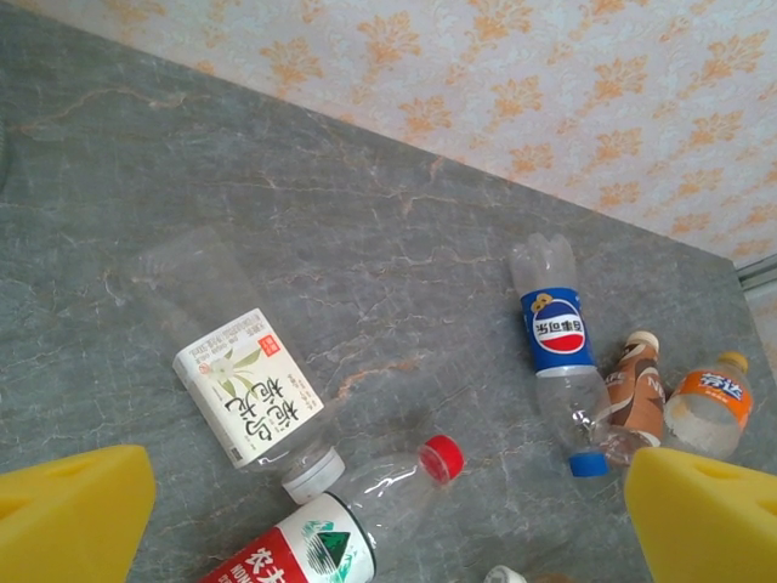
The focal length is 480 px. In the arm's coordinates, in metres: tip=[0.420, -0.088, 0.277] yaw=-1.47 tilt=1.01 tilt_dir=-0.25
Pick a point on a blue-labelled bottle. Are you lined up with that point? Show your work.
Blue-labelled bottle: at (573, 400)
Spot straight below the gripper: (195, 511)
Gap right in the image: about 0.295 m
Gap up in the image: about 0.093 m
Image right, in the arm's axes = (cos(yaw), sin(yaw)) = (cos(-1.47), sin(-1.47)) = (0.101, -0.995)
Image up, in the arm's axes = (-sin(yaw), cos(yaw)) = (0.995, 0.101)
Move = gap right * image right + gap up * image up = 0.295 * (0.101, -0.995) + 0.093 * (0.995, 0.101) = (0.122, -0.284) m
Goal = tip + move = (0.420, -0.088) + (0.122, -0.284) = (0.542, -0.372) m
Distance to move = sqrt(0.122^2 + (-0.284)^2) = 0.309 m
Lined up (within 0.02 m)? 0.309 >= 0.02, so no
